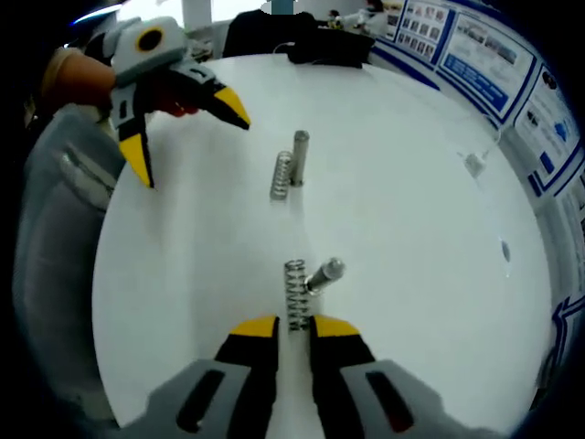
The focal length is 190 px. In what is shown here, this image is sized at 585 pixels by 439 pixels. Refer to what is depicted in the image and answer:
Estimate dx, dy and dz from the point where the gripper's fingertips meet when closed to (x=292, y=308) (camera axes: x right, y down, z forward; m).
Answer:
(-0.006, -0.002, 0.005)

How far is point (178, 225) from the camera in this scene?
0.506 feet

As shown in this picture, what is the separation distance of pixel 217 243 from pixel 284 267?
60mm

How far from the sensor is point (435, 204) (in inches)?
7.59

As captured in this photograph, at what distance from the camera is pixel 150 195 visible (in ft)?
0.545

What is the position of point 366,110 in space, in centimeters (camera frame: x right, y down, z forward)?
(12.4, -20.1, 27.4)

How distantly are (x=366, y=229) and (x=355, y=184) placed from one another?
5.2 centimetres

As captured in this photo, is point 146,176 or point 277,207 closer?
point 146,176

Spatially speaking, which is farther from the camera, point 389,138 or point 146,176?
point 389,138

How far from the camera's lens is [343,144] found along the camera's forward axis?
0.717 ft

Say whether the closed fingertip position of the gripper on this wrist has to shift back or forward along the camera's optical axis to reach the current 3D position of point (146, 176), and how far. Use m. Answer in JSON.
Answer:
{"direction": "back", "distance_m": 0.023}

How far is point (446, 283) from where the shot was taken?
149 millimetres

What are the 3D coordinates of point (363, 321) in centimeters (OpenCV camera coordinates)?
(5.3, 7.5, 13.2)

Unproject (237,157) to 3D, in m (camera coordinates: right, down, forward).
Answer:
(-0.064, -0.075, 0.195)

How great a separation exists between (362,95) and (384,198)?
0.867ft

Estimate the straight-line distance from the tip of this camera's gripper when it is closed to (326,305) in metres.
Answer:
0.022

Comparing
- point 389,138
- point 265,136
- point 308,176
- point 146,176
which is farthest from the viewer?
point 389,138

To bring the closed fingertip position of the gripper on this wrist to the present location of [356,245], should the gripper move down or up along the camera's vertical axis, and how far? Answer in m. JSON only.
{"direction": "up", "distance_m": 0.045}

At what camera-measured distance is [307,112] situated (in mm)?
248

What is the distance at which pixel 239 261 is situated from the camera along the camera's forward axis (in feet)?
0.480

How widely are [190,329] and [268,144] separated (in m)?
0.202

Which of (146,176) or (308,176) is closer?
(146,176)

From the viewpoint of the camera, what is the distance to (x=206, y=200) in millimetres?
168

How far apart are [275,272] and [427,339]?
0.508 ft

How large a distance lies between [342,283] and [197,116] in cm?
29.6

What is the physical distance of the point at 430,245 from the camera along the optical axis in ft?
0.547

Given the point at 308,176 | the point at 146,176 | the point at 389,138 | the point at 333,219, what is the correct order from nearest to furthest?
1. the point at 146,176
2. the point at 333,219
3. the point at 308,176
4. the point at 389,138
